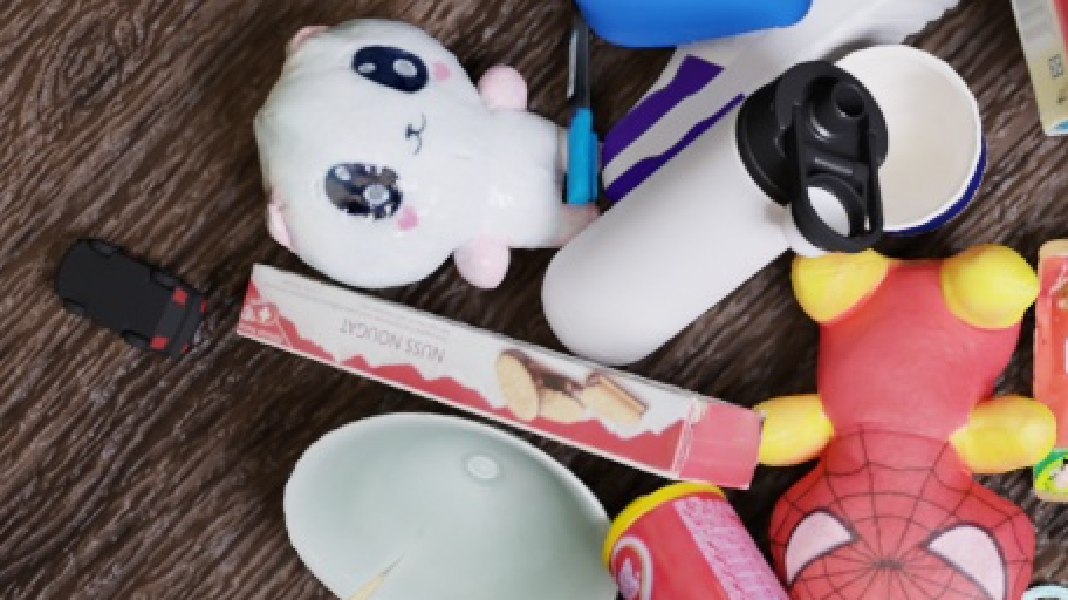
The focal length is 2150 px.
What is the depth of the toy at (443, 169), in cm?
109.1
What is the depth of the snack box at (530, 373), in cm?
104.0
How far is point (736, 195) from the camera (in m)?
0.96
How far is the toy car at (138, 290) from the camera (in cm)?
114.7
